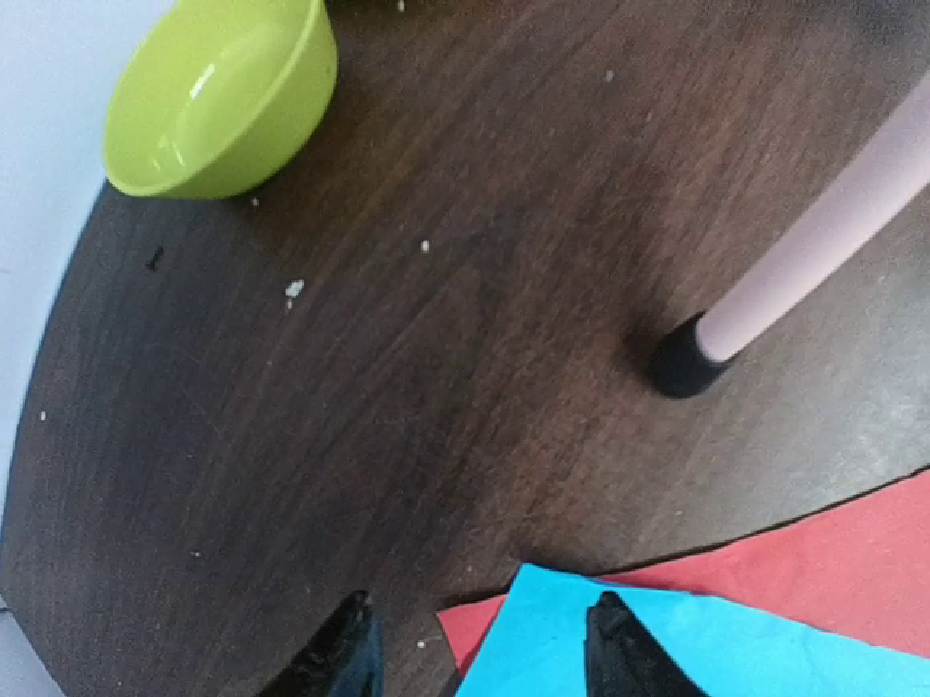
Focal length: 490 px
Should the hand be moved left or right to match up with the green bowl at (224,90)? left
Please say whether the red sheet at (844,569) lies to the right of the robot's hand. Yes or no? yes
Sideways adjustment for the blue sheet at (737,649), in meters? 0.087 right
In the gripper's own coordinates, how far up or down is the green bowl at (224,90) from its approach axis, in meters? 0.127 up
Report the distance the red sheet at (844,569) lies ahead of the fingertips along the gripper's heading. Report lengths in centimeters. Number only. 2.4
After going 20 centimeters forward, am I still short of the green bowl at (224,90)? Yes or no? no
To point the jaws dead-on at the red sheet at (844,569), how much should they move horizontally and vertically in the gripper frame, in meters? 0.125 right and 0.030 down
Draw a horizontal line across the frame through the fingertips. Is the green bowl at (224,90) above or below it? above
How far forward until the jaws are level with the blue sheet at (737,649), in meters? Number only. 0.018
